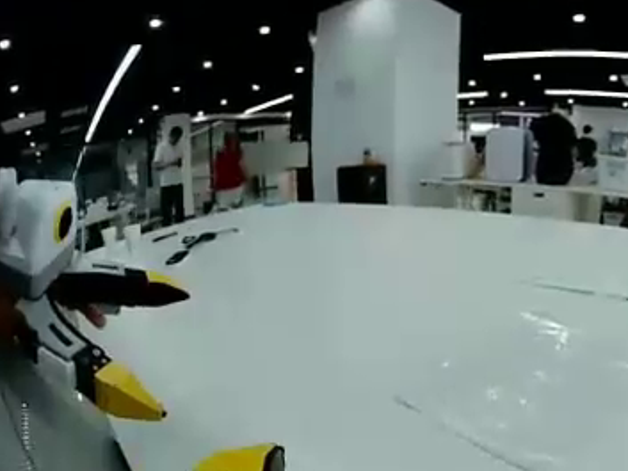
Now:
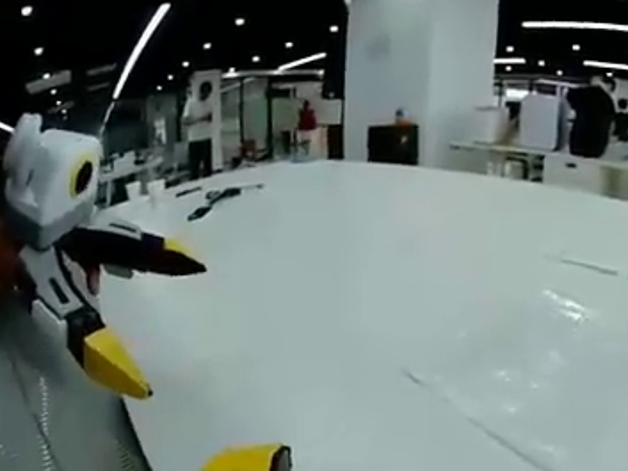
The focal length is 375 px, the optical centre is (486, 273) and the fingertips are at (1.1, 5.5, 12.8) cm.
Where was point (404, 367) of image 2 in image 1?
[394, 394]
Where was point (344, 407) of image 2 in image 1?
[334, 432]
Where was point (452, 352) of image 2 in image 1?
[438, 376]
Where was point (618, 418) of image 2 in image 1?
[609, 426]
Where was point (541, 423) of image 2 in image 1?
[533, 435]
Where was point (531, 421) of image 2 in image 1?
[522, 433]
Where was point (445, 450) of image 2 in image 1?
[441, 467]
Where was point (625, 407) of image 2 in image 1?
[615, 416]
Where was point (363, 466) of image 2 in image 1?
out of view
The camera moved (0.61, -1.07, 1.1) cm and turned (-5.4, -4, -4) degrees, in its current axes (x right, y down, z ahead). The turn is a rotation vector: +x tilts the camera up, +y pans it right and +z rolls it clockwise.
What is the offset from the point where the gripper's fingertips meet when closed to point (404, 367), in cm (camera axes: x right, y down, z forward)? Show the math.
Match in image 1: (394, 394)
Lens distortion: too large to triangulate
Depth: about 32.6 cm
Right of the camera: about -7.4 cm
Down from the camera: about 8.4 cm
From the fingertips = (right, down, depth) - fingertips = (-7.4, 8.4, 32.6) - (1.1, 5.5, 12.8) = (-8.5, 2.9, 19.8) cm
Between the fingers? no
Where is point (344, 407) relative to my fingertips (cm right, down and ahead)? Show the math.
Match in image 1: (334, 432)
Lens distortion: too large to triangulate
Depth: about 26.8 cm
Right of the camera: about -11.2 cm
Down from the camera: about 10.6 cm
From the fingertips = (right, down, depth) - fingertips = (-11.2, 10.6, 26.8) - (1.1, 5.5, 12.8) = (-12.3, 5.1, 14.0) cm
Between the fingers? no
